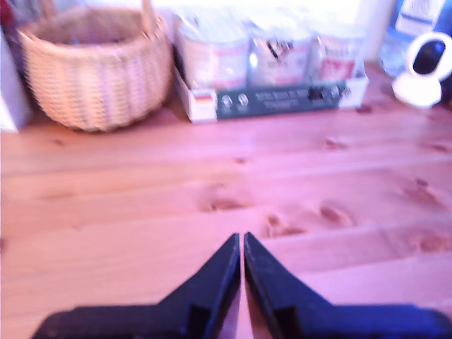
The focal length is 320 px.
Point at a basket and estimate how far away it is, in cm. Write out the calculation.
Pixel: (94, 68)
Endpoints: (24, 65), (171, 65)
Span in the image = 171 − 24 = 147 px
Physical span ≈ 19.4 cm
Distance = focal length × physical span / span in the image = 320 × 19.4 / 147 = 42.2 cm
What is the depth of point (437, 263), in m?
0.326
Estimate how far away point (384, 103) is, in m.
0.587
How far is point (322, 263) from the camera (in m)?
0.319
